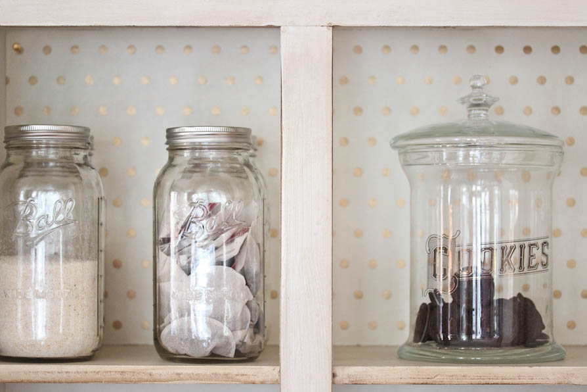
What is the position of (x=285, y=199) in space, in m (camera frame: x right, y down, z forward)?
(-0.01, 0.00, 0.71)

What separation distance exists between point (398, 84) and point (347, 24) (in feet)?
0.77

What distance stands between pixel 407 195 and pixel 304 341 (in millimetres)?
308

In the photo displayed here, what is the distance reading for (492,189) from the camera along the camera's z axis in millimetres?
796

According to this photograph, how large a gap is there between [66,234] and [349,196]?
1.24 feet

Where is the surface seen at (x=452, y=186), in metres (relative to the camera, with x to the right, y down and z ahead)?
(0.19, -0.01, 0.80)

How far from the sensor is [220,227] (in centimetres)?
76

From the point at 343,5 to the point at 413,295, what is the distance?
357mm

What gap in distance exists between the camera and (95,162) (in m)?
0.93

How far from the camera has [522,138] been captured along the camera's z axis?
2.55ft

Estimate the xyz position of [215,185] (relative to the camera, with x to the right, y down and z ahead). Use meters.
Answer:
(-0.09, -0.01, 0.79)

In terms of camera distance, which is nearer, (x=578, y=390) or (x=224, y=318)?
(x=224, y=318)

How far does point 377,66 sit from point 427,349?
0.39 m

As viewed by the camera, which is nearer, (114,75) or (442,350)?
(442,350)

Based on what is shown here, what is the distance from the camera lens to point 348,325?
3.03 ft

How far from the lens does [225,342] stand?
0.74m

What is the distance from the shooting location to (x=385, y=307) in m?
0.93

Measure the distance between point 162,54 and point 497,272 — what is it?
0.53 meters

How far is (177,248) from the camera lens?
0.76 metres

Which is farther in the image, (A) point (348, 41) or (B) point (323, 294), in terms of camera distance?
(A) point (348, 41)

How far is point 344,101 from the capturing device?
3.07 feet
